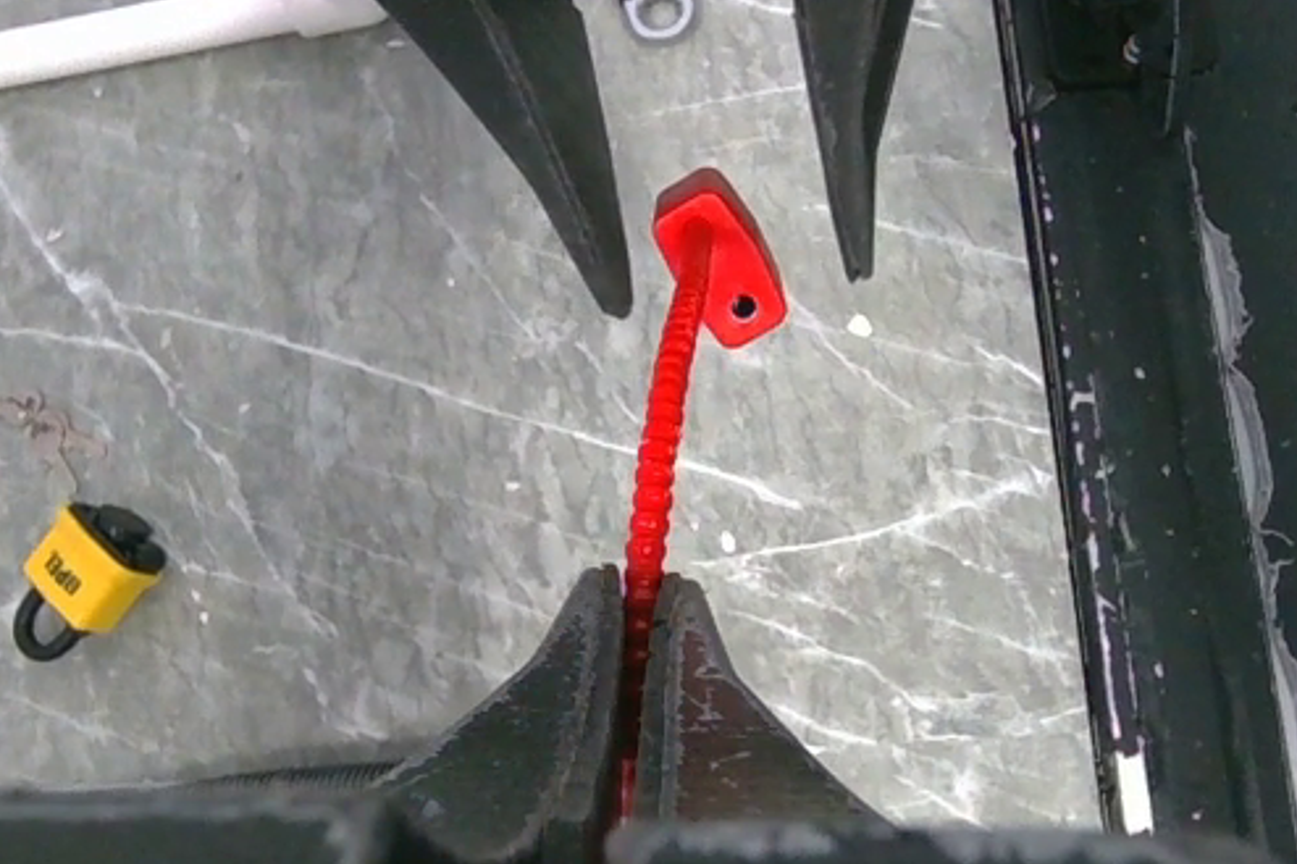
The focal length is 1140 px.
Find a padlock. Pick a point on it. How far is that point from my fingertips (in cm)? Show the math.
Where the fingertips would meet: at (651, 600), depth ~ 14.9 cm
Padlock: at (93, 565), depth ~ 46.6 cm
Forward = object depth - fingertip depth = 46.6 - 14.9 = 31.7 cm
Right of the fingertips ~ -24.4 cm
Down from the fingertips ~ 2.4 cm
Distance = sqrt(forward**2 + right**2 + down**2) = sqrt(31.7**2 + (-24.4)**2 + 2.4**2) = 40.1 cm
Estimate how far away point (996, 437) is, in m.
0.461
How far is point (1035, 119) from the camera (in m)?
0.489
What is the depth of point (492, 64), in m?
0.221
